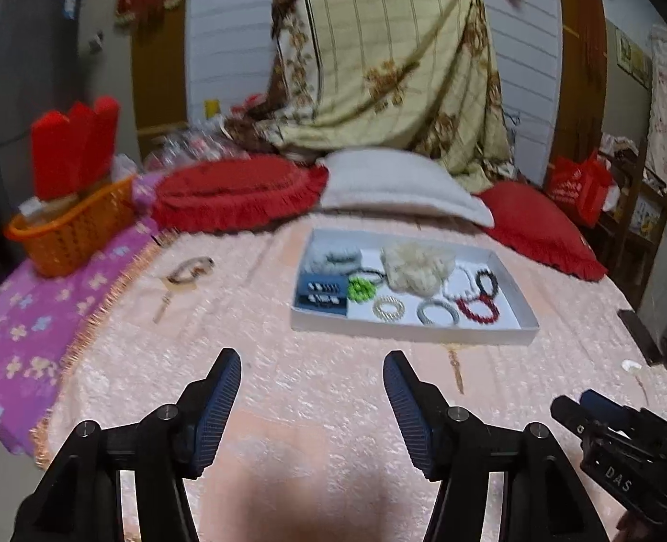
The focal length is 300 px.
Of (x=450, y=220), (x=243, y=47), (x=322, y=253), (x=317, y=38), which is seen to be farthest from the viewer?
(x=243, y=47)

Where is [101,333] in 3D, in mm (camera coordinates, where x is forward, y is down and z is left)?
(294, 80, 304)

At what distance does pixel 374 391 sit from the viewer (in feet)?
0.92

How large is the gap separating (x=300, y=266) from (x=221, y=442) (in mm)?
247

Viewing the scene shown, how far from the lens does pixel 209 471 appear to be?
0.19 metres

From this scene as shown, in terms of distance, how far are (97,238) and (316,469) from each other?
1.884ft

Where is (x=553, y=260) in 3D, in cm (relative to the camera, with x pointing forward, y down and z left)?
(52.6, -3.0, -49.4)

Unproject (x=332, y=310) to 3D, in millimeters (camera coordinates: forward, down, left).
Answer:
(362, 49, 2)

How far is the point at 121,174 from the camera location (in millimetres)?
486

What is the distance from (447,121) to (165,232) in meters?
1.02

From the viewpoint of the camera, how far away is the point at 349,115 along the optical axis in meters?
1.00

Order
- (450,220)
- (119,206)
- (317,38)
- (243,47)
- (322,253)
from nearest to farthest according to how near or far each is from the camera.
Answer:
1. (322,253)
2. (119,206)
3. (450,220)
4. (317,38)
5. (243,47)

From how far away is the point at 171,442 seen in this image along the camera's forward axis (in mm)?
59

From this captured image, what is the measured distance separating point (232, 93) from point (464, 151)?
102.0 centimetres

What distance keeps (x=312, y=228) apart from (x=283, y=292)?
0.584 feet

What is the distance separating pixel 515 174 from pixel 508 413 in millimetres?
1139

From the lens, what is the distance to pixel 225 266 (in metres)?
0.44

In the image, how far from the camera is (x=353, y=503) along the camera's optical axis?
183 millimetres

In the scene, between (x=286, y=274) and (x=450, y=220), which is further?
(x=450, y=220)

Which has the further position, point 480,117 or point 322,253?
point 480,117

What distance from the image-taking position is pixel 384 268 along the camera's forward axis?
460 mm

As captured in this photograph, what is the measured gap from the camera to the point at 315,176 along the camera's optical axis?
615 millimetres

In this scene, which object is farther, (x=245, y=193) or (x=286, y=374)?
(x=245, y=193)
